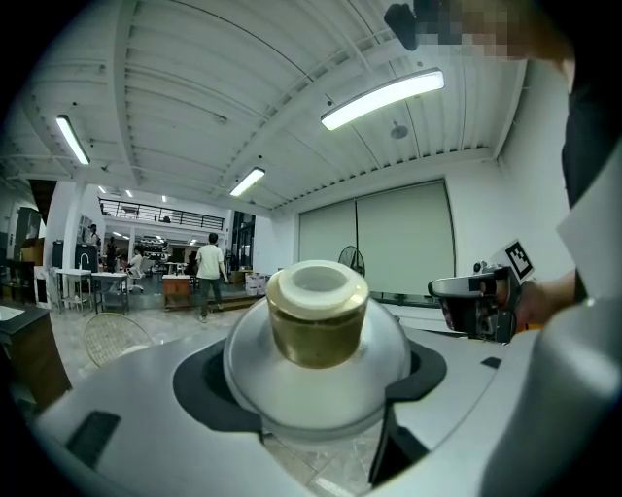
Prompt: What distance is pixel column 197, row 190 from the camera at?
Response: 310 centimeters

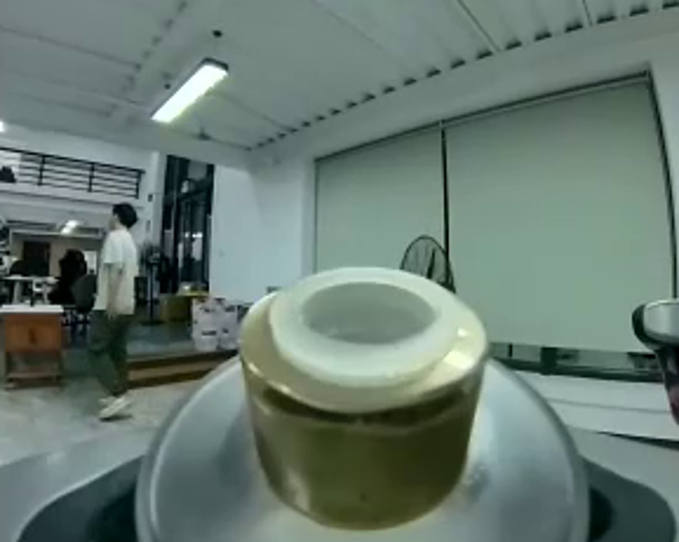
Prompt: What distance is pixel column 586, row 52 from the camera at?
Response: 195 centimeters

